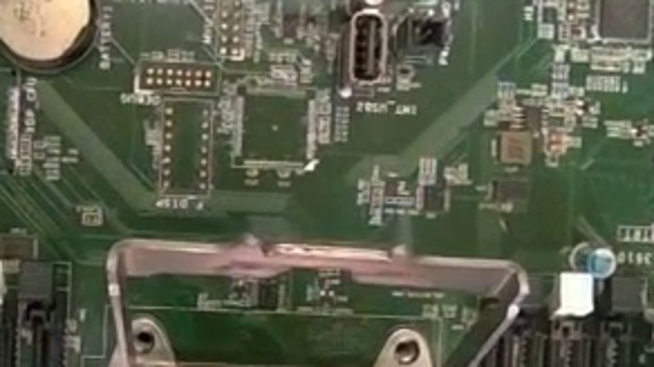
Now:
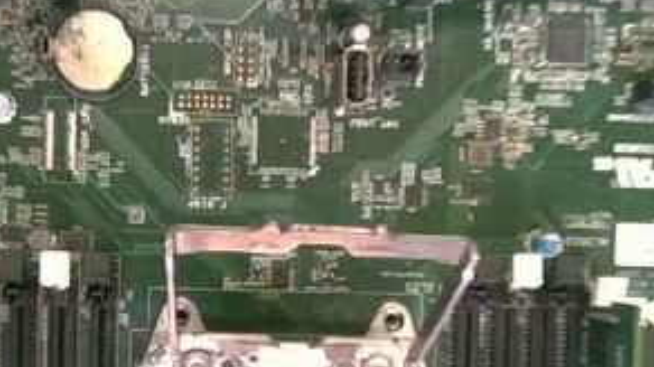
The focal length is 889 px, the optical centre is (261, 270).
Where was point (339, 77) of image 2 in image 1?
[345, 49]
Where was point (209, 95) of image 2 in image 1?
[184, 69]
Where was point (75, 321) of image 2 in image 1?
[13, 344]
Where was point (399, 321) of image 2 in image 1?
[414, 351]
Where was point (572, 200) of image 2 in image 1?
[627, 207]
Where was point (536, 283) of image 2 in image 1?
[585, 309]
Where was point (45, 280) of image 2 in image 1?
out of view
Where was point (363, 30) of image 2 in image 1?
out of view
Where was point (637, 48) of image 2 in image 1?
out of view
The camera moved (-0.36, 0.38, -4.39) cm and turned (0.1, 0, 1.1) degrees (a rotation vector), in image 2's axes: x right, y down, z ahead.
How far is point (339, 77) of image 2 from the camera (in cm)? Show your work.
Match in image 1: (345, 49)
Lens distortion: small
With the camera's turn undone = (345, 49) rotated by (-0.1, 0, -1.1) degrees = (341, 49)
Disparity in y = 49 − 77 = -28 px
Pixels from centre = 49 − 270 = -221 px
Depth = (focal length × move down − pixels from centre × move ahead) ÷ disparity = (889 × 0.38 − (-221) × (-4.39)) ÷ (-28) = (337.82 − 970.19) ÷ (-28) = -632.37 ÷ (-28) = 22.6 cm
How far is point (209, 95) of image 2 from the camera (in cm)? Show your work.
Match in image 1: (184, 69)
Lens distortion: small
With the camera's turn undone = (184, 69) rotated by (-0.1, 0, -1.1) degrees = (180, 72)
Disparity in x = 180 − 209 = -29 px
Pixels from centre = 180 − 261 = -81 px
Depth = (focal length × move right − pixels from centre × move ahead) ÷ disparity = (889 × (-0.36) − (-81) × (-4.39)) ÷ (-29) = (-320.04 − 355.59) ÷ (-29) = -675.63 ÷ (-29) = 23.3 cm
